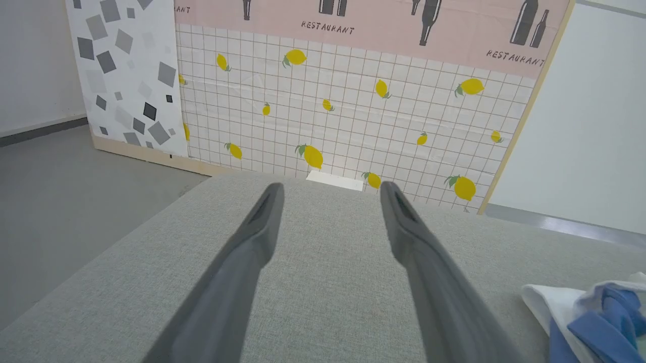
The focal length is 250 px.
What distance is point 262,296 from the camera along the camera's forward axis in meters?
0.253

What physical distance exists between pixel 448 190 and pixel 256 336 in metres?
0.934

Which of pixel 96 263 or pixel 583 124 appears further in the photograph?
pixel 583 124

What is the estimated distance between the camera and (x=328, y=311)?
24.6 centimetres

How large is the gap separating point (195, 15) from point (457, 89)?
0.959 meters

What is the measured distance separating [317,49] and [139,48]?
2.430 ft

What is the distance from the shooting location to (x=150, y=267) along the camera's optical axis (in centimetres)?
26.9

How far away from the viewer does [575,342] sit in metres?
0.199

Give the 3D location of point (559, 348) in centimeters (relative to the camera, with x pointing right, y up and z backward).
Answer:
(21.3, -15.9, -20.6)

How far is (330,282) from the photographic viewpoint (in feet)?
0.915

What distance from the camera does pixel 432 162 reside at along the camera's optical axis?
0.935 metres

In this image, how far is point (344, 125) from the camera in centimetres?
94.8

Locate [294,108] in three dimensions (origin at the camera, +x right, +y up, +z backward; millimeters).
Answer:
(-105, 246, -959)

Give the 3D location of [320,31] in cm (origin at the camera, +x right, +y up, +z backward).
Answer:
(-0.5, 47.6, -83.0)

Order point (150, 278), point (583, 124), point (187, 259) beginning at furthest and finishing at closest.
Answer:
point (583, 124)
point (187, 259)
point (150, 278)

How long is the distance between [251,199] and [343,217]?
0.157 m

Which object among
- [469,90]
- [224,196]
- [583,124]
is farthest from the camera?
[583,124]

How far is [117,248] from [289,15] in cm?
83.2

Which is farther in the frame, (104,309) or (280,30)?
(280,30)

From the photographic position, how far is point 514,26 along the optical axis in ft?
2.376

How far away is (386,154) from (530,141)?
1.959 feet

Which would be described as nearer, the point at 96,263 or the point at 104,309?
the point at 104,309

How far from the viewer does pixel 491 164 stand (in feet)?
2.927
